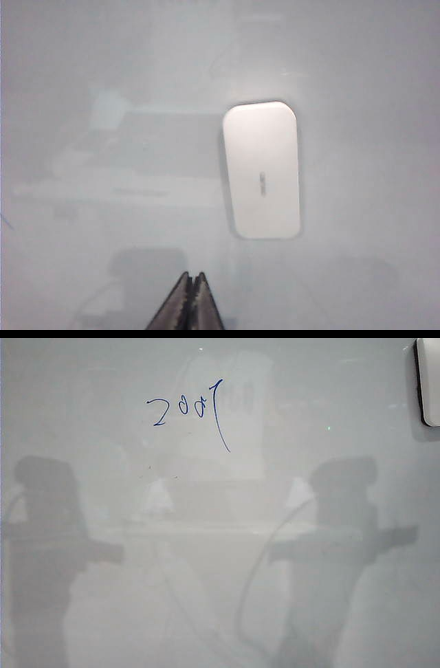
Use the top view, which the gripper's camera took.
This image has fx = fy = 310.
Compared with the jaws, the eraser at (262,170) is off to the right.
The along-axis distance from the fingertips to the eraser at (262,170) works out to 18.2 cm.
